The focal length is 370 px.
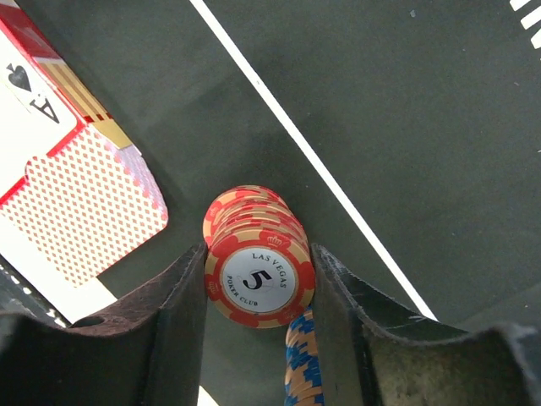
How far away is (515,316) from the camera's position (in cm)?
18.1

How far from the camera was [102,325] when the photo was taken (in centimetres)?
6.9

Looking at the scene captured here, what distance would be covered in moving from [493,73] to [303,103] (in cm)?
7.6

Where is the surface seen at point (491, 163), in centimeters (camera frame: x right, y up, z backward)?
(9.5, 1.7, -15.9)

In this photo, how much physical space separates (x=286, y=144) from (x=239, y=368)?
12.9 cm

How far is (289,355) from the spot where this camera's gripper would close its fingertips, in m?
0.05

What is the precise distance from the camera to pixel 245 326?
0.20 m

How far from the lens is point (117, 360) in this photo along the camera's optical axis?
4.5 centimetres

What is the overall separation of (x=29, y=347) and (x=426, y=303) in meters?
0.18

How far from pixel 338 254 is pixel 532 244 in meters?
0.09

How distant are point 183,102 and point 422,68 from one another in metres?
0.10

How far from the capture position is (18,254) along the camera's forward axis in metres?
0.19

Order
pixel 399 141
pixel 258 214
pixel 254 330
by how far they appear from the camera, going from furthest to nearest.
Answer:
1. pixel 254 330
2. pixel 399 141
3. pixel 258 214

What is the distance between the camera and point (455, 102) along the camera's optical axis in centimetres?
15.2

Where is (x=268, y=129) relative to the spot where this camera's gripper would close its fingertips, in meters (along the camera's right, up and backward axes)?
(0.004, 0.060, -0.014)

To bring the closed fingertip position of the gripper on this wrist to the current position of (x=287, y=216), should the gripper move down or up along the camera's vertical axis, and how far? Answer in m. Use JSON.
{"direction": "up", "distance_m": 0.023}

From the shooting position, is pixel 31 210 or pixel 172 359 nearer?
pixel 172 359

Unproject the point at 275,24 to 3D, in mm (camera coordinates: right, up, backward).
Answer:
(2, 72, -148)

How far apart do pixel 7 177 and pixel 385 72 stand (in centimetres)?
16.6

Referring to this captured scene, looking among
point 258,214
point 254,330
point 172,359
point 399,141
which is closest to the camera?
point 172,359

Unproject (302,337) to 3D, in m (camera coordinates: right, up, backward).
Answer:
(0.015, -0.062, -0.169)

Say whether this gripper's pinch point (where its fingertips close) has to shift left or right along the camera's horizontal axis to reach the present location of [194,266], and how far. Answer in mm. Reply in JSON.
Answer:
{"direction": "left", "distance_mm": 19}

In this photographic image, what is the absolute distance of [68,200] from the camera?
0.521ft

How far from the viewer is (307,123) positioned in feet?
0.52

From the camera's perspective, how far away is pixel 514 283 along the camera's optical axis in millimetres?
175

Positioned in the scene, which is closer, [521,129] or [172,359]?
[172,359]

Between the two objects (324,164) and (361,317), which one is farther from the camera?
(324,164)
